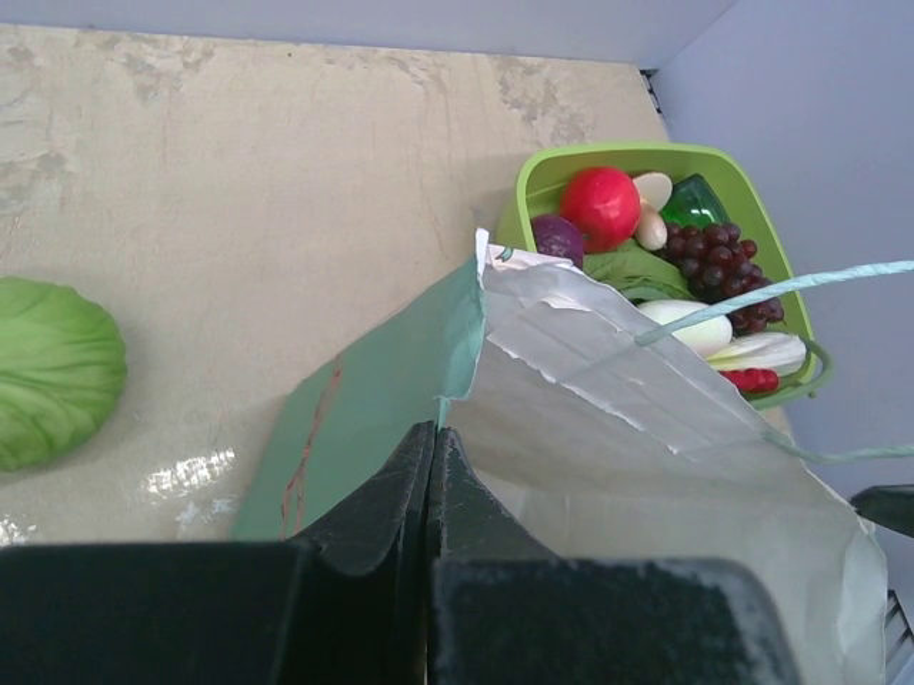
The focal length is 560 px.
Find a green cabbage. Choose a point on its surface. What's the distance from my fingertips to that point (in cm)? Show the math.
Where the fingertips would meet: pixel (435, 439), depth ≈ 14.8 cm
Green cabbage: pixel (62, 343), depth ≈ 27.2 cm
Ahead = object depth - fingertip depth = 27.2 - 14.8 = 12.4 cm
Right of the fingertips ≈ -19.2 cm
Down from the fingertips ≈ -2.6 cm
Distance = √(ahead² + right² + down²) = √(12.4² + (-19.2)² + (-2.6)²) = 23.0 cm
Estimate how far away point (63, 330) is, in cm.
27.4
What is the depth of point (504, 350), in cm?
21.6
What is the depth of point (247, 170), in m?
0.428
